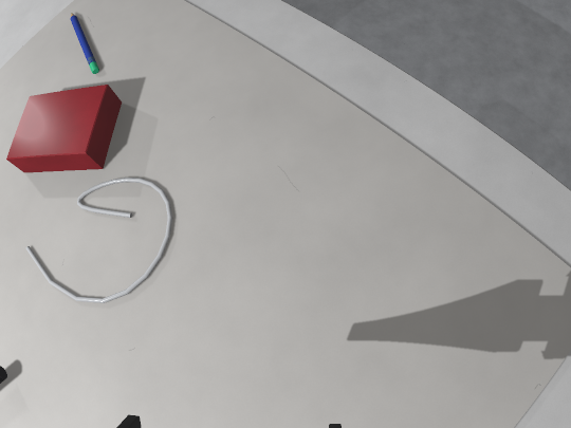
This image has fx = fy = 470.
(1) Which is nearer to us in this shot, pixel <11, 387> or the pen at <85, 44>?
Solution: Pixel <11, 387>
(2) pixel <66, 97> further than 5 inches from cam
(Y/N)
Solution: Y
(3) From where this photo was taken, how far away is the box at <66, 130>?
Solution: Around 13 inches
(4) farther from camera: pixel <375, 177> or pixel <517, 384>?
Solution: Pixel <375, 177>
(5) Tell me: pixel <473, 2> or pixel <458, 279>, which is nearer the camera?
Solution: Pixel <458, 279>
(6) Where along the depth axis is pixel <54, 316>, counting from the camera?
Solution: Around 12 inches
